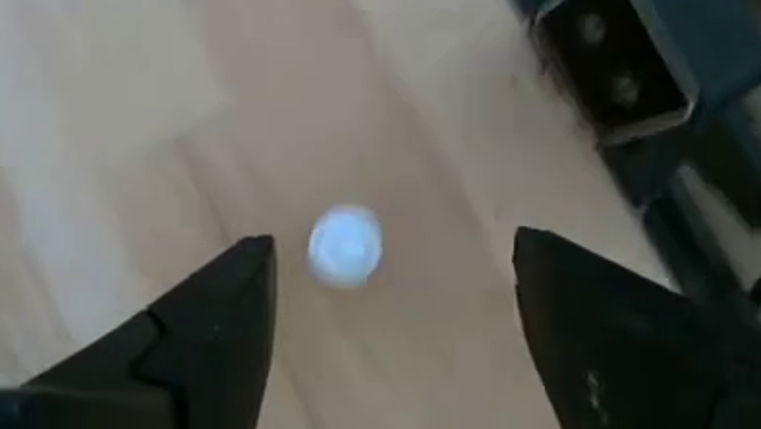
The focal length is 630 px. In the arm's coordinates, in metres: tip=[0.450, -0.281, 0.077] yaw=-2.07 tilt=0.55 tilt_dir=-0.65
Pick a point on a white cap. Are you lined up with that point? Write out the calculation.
White cap: pixel (348, 246)
Where the gripper would land: (366, 251)
Gap right in the image: about -0.004 m
Gap up in the image: about 0.001 m
Image right, in the arm's axes = (cos(yaw), sin(yaw)) = (cos(-2.07), sin(-2.07)) = (-0.479, -0.878)
Image up, in the arm's axes = (-sin(yaw), cos(yaw)) = (0.878, -0.479)
Move = gap right * image right + gap up * image up = -0.004 * (-0.479, -0.878) + 0.001 * (0.878, -0.479) = (0.003, 0.003) m
Goal = tip + move = (0.450, -0.281) + (0.003, 0.003) = (0.453, -0.278) m
Distance to move = sqrt(0.003^2 + 0.003^2) = 0.004 m
Lined up (within 0.02 m)? 0.004 < 0.02, so yes
